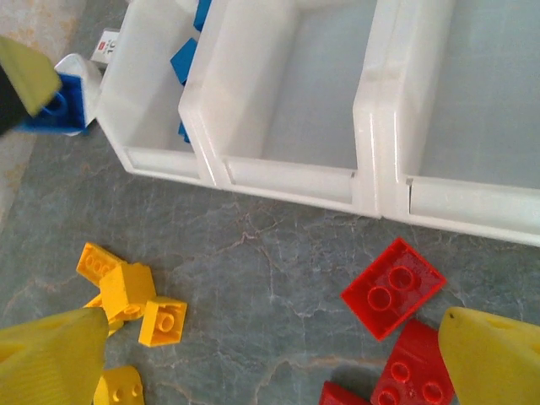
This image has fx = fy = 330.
> The blue lego at 180,62, left or right of the fingertips, and how much in inches?
left by 3.4 inches
> The red lego at 400,280 right of the gripper?
yes
> State the distance between the gripper fingertips and the yellow blocky plastic brick at 162,328. Give it in inches.
7.7 inches
> How far ahead, along the approach direction, is the red lego at 400,280 from the gripper fingers in inches?
2.8 inches
> in the cam frame, jaws up or down toward the blue lego at 180,62
up
> How far ahead of your fingertips is the blue lego at 180,62, counting only the way the gripper faces in inches?
10.3 inches
